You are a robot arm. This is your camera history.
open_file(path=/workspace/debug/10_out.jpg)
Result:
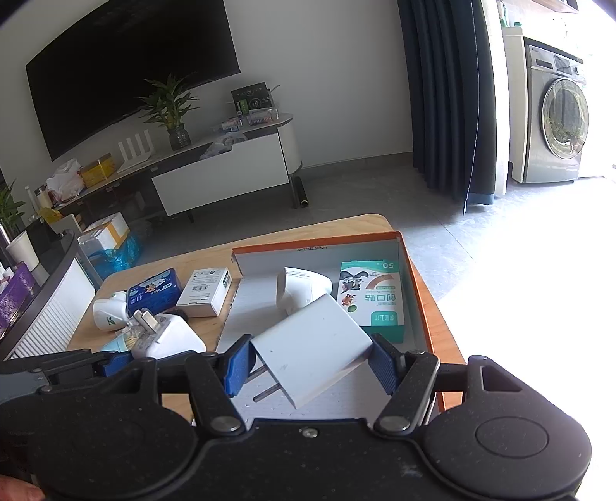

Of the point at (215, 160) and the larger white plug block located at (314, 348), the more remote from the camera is the point at (215, 160).
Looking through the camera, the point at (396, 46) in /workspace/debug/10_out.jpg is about 1.22 m away.
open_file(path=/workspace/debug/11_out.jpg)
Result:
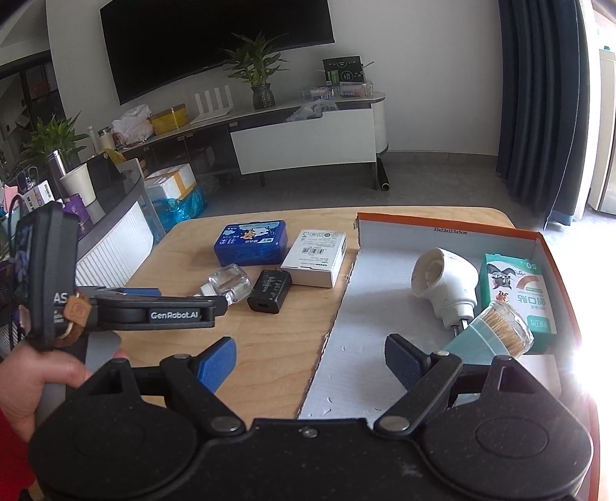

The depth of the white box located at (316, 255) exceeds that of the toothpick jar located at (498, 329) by 0.15 m.
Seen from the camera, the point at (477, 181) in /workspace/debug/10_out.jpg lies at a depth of 1.04 m.
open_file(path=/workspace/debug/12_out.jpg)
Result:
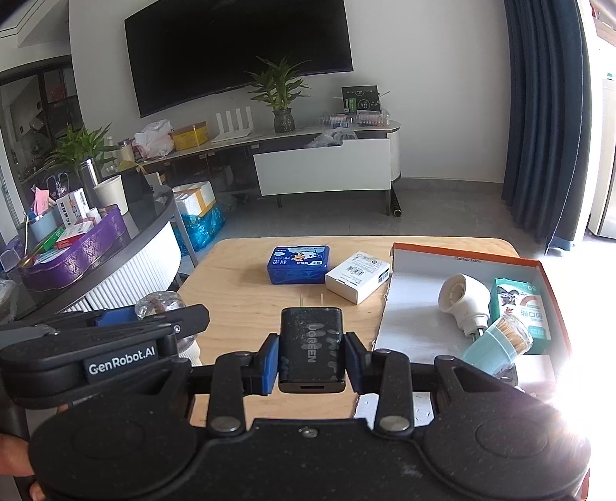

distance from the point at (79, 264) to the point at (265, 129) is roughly 1.30 m
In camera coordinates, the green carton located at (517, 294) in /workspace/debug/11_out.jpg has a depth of 0.21 m.
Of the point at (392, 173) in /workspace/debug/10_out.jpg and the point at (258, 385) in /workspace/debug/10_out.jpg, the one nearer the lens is the point at (258, 385) in /workspace/debug/10_out.jpg.
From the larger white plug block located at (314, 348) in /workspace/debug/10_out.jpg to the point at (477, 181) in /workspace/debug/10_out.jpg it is 1.20 m.
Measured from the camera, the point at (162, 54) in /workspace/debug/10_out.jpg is 1.09 m away.
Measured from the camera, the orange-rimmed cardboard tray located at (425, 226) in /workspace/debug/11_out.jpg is 0.30 m away.
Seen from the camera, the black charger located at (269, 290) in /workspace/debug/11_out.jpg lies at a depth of 0.29 m.
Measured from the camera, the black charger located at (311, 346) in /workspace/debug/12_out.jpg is 0.12 m away.
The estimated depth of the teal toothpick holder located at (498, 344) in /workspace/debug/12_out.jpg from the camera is 0.21 m.
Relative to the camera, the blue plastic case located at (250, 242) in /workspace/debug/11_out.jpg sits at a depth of 0.35 m.
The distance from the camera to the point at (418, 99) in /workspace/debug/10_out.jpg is 1.22 m.
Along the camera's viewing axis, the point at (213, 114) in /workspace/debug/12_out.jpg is 1.51 m out.
